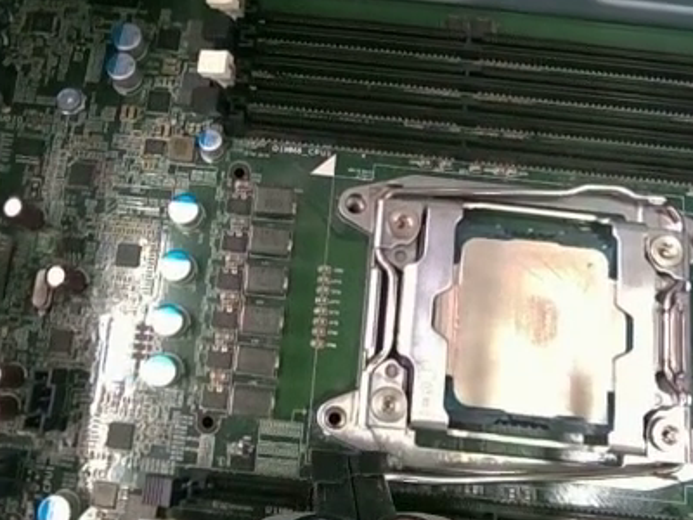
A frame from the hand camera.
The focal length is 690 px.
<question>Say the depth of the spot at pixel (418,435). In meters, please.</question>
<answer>Looks like 0.177 meters.</answer>
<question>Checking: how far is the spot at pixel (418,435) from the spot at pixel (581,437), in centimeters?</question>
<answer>Approximately 4.0 centimeters.</answer>
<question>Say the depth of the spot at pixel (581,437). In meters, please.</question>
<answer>The spot at pixel (581,437) sits about 0.176 meters away.</answer>
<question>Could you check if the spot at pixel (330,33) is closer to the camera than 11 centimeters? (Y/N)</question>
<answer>N</answer>
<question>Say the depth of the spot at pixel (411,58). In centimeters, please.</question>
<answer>It's 19.1 centimeters away.</answer>
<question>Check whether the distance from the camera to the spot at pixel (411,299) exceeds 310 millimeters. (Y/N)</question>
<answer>N</answer>
